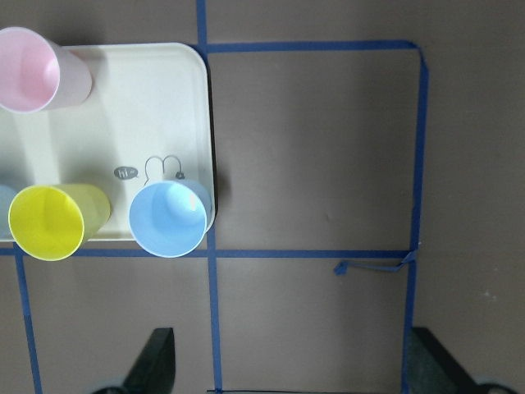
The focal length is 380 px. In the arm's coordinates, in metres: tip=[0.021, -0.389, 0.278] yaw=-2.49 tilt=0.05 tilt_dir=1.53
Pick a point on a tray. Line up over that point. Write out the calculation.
Tray: pixel (140, 107)
Going straight down, the gripper lands at: (284, 210)
Gap right in the image ≈ -0.160 m
Gap up in the image ≈ 0.121 m
Image right, in the arm's axes = (cos(yaw), sin(yaw)) = (cos(-2.49), sin(-2.49)) = (-0.795, -0.606)
Image up, in the arm's axes = (-sin(yaw), cos(yaw)) = (0.606, -0.795)
Move = gap right · image right + gap up · image up = -0.160 · (-0.795, -0.606) + 0.121 · (0.606, -0.795) = (0.201, 0.001) m
Goal = tip + move = (0.021, -0.389) + (0.201, 0.001) = (0.222, -0.388) m
Length of the move = √(0.201² + 0.001²) = 0.201 m
Lined up before the move (within 0.02 m)? 0.201 ≥ 0.02, so no
